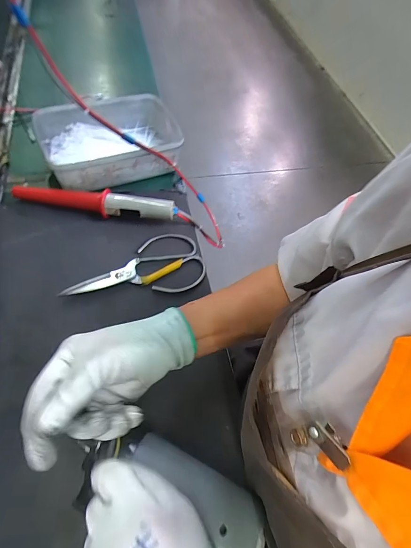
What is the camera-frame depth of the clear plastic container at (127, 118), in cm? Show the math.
Edges: (43, 155), (180, 127)
Physical size parallel to the image plane ≈ 24.5 cm
Apparent size = sqrt((180 - 43)^2 + (155 - 127)^2) = 140 px
Focal length ≈ 300 px
Depth = focal length * physical size / apparent size = 300 * 24.5 / 140 = 52.5 cm
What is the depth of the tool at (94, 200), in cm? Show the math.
Edges: (13, 196), (174, 202)
Physical size parallel to the image plane ≈ 25.4 cm
Apparent size = sqrt((174 - 13)^2 + (202 - 196)^2) = 161 px
Depth = focal length * physical size / apparent size = 300 * 25.4 / 161 = 47.3 cm
